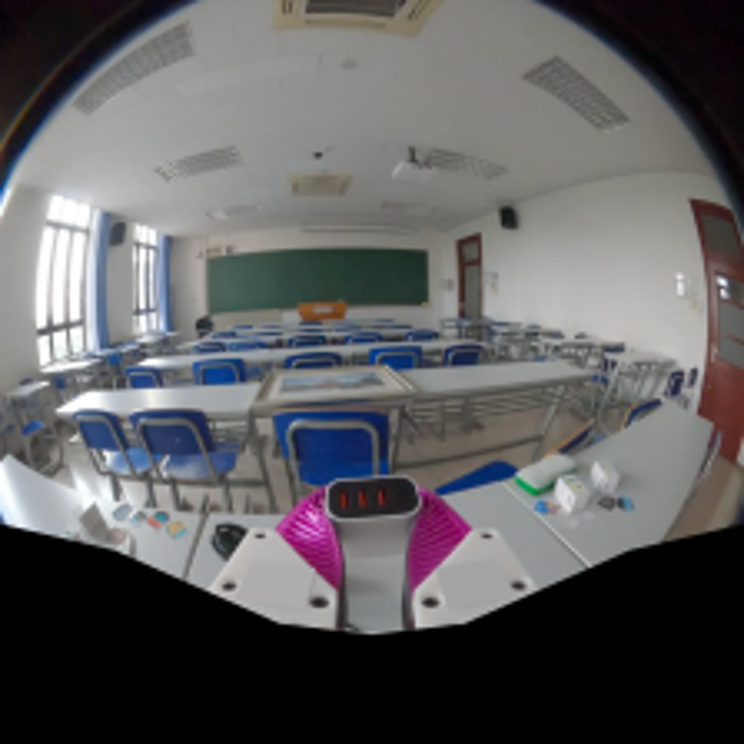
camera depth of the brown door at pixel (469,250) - 627 centimetres
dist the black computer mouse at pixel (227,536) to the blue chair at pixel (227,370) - 166 centimetres
